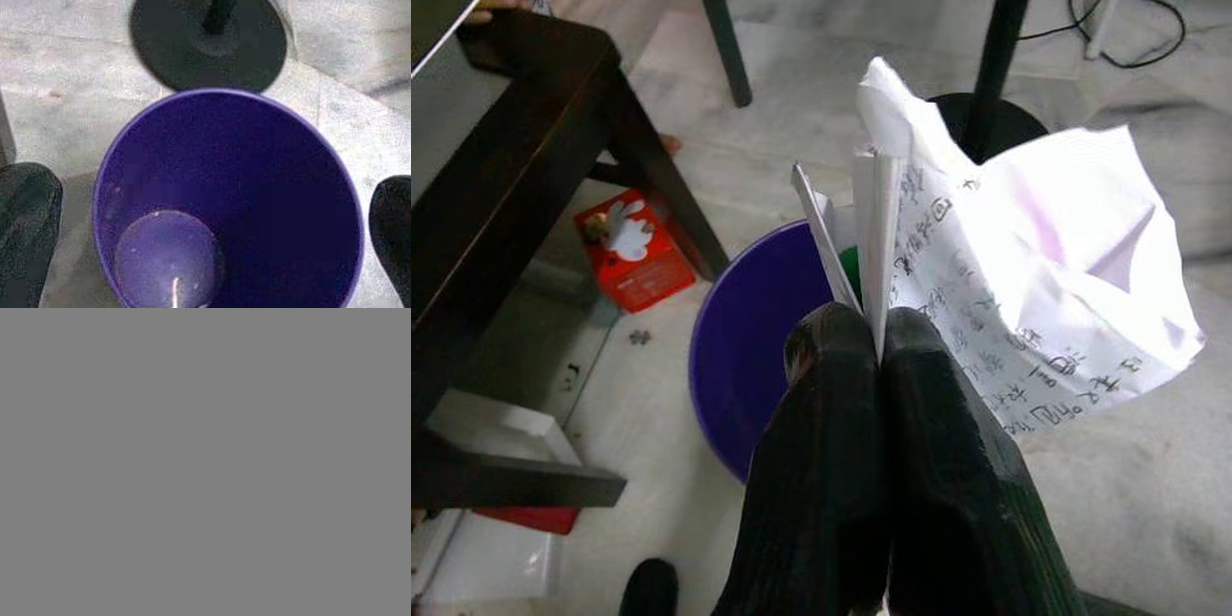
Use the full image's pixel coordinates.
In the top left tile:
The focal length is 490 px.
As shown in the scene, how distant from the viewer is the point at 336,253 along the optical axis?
515mm

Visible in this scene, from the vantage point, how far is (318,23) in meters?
0.983

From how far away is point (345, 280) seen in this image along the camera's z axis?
0.488 m

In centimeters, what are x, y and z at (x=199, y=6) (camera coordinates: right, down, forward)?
(-1.3, -26.5, 89.1)

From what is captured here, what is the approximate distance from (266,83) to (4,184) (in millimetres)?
821

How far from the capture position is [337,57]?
0.968 metres

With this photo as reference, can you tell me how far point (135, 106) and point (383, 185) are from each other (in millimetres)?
735

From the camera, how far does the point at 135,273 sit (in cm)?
70.7

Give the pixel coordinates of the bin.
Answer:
[278,237]

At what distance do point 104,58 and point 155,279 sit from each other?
37.8cm

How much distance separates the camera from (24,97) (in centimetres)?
76.9

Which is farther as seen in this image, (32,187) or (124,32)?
(124,32)

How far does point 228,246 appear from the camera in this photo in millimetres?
735

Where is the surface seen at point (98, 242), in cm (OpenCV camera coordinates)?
(-9.2, 7.6, 41.8)

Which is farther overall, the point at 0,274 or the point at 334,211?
the point at 334,211

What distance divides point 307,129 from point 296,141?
24 mm

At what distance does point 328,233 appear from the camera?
532 mm

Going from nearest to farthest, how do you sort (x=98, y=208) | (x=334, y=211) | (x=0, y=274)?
(x=0, y=274)
(x=98, y=208)
(x=334, y=211)
